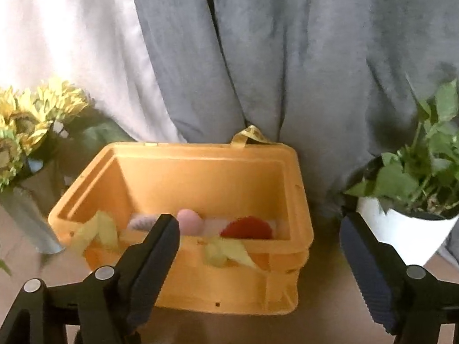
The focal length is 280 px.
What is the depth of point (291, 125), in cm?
37.6
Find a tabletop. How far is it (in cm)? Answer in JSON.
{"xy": [326, 340], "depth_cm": 26.0}
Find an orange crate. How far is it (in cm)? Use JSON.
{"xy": [210, 287], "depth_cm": 28.3}
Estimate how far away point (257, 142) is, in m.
0.396
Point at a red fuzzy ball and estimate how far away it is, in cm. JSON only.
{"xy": [248, 229], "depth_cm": 34.7}
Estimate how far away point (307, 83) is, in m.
0.317
